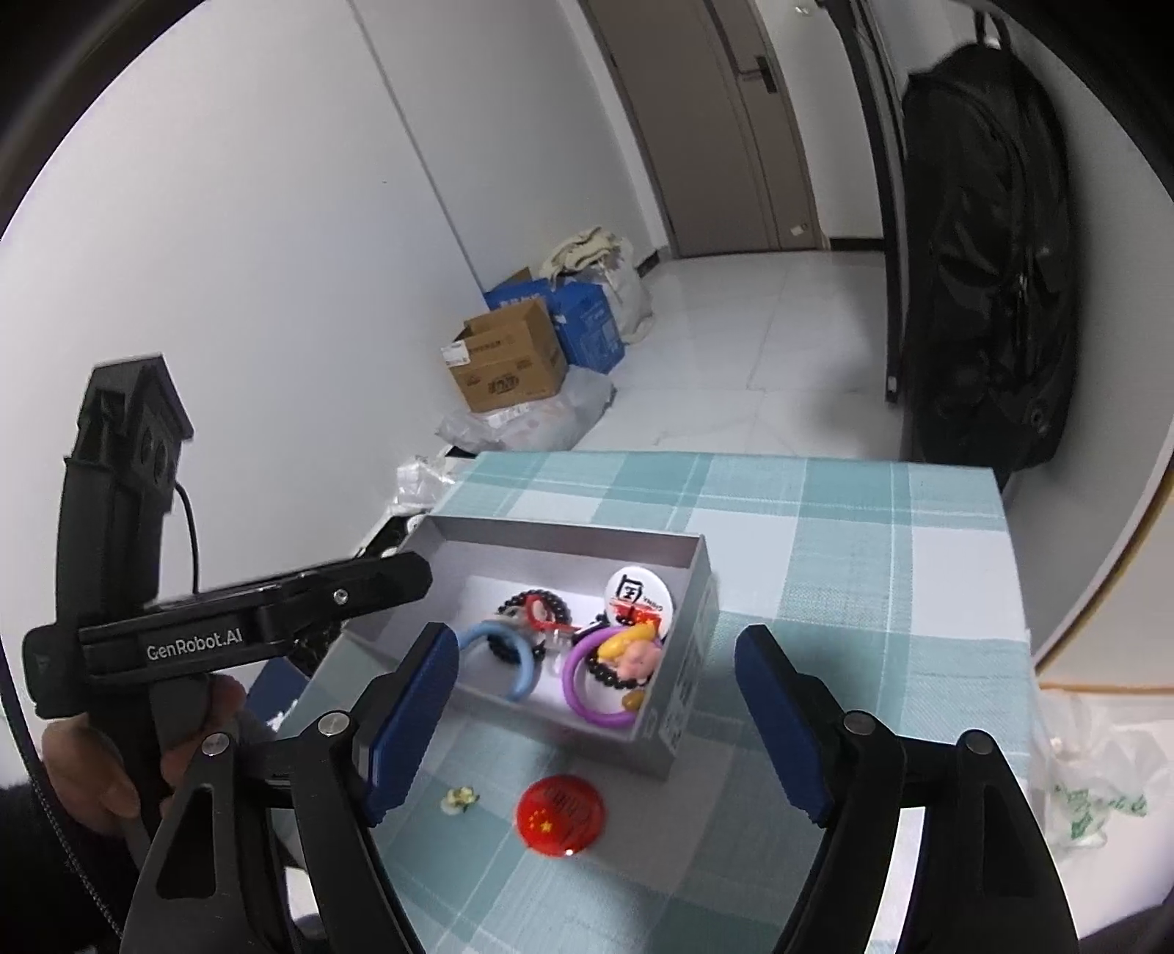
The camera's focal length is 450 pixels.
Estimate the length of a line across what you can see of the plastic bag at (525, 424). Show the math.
Real span ≈ 44.1 cm
Edge pixels: (463, 449), (614, 390)
Span in the image = sqrt((614 - 463)^2 + (449 - 390)^2) = 162 px
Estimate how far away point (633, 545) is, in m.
0.217
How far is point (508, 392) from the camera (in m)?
1.129
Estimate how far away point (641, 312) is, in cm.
154.8
